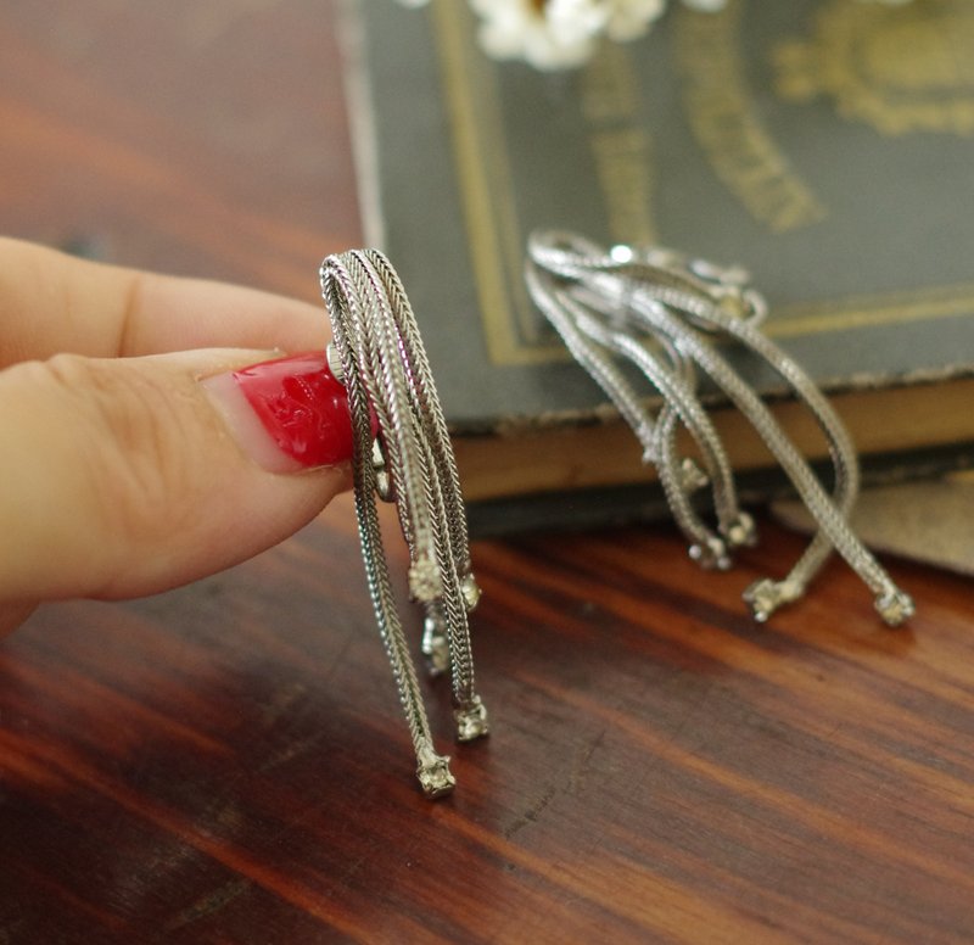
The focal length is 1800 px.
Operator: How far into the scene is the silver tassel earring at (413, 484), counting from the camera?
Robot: 18.4 centimeters
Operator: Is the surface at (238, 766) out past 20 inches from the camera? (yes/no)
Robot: No
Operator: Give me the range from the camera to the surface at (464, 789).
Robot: 19.5 centimeters
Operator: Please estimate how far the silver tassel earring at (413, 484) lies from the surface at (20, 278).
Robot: 6.3 centimeters
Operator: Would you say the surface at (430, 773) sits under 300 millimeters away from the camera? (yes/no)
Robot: Yes
